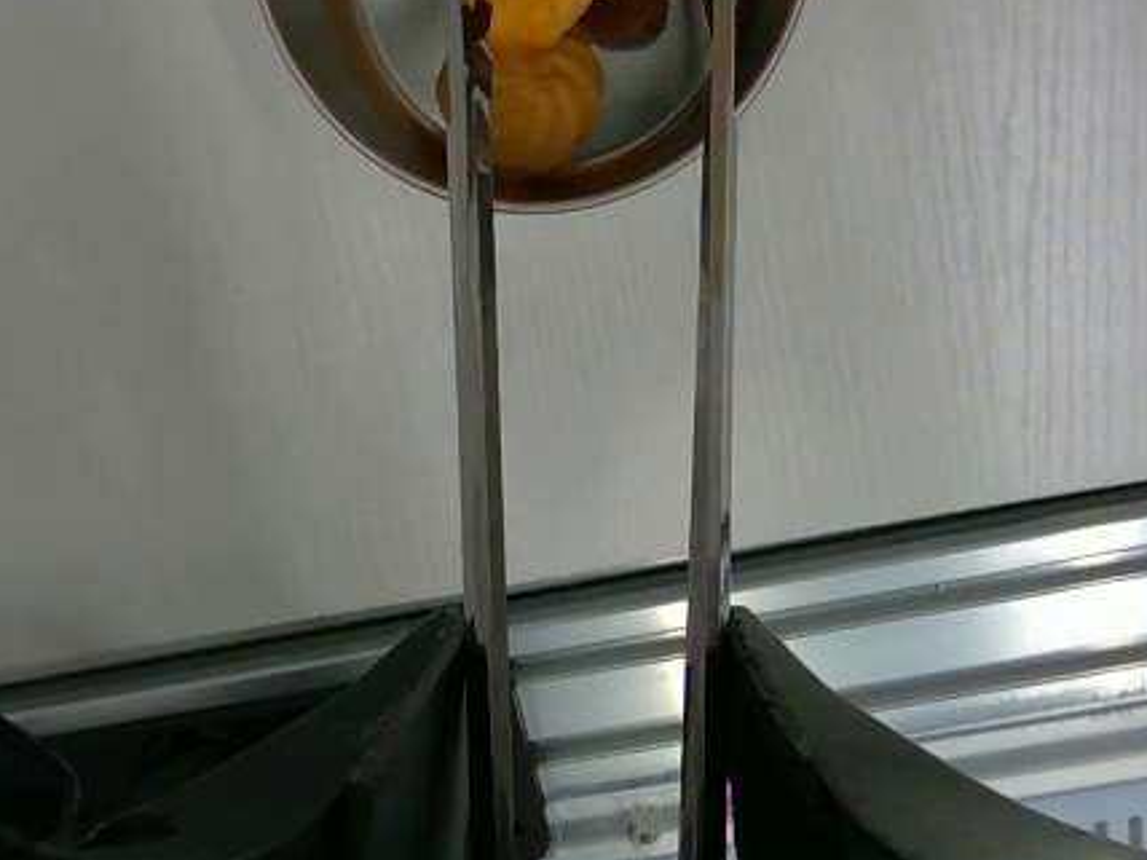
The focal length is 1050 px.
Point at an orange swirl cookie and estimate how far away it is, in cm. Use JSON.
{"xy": [545, 84], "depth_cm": 25.6}
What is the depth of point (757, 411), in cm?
30.0
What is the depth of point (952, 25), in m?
0.268
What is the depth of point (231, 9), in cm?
27.0
